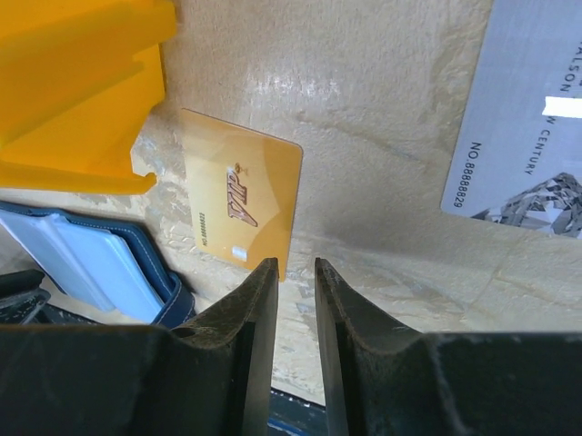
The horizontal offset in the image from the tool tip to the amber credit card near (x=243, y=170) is 22 mm to the left.
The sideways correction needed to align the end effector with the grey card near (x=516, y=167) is 67 mm to the right.
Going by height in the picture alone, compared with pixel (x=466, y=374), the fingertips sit higher.
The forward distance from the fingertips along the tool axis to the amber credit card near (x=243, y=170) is 31 mm.
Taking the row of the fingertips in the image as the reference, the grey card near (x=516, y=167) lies above it.
